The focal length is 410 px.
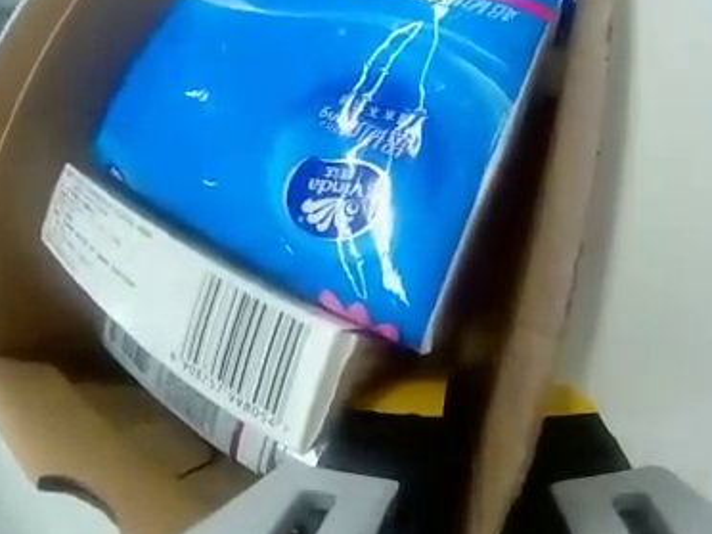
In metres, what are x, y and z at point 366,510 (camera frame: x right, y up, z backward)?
(-0.001, -0.040, -0.059)

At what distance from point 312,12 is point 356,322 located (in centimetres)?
7.7

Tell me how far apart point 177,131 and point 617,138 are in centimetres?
14.0

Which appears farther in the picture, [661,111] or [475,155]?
[661,111]

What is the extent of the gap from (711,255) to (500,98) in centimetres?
9.7

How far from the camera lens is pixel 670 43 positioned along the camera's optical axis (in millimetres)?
107

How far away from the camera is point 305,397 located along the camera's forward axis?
7.4cm

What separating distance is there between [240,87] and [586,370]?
0.417 feet

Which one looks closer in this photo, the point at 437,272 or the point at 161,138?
the point at 437,272

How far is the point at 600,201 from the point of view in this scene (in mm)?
112

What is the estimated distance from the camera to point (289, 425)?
2.93 inches

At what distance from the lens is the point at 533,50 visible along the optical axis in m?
0.074

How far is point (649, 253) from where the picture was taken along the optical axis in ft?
0.343

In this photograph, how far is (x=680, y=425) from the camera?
0.308 ft

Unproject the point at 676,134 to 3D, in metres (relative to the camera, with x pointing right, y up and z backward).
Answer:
(0.112, 0.044, -0.104)

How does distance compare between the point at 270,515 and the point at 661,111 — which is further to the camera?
the point at 661,111

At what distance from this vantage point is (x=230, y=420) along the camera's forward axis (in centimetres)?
11.3
